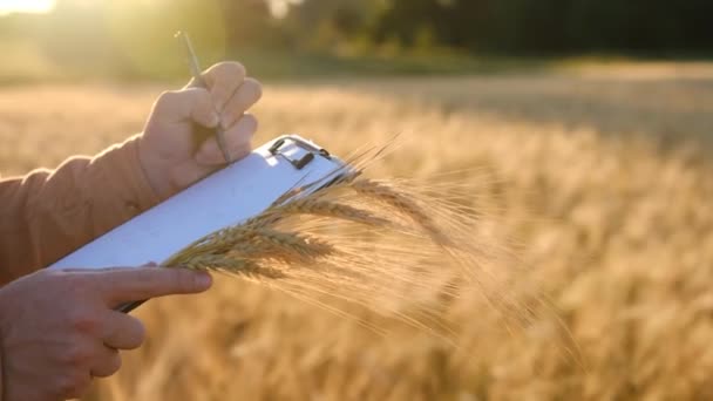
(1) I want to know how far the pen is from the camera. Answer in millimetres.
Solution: It's about 1057 mm away.
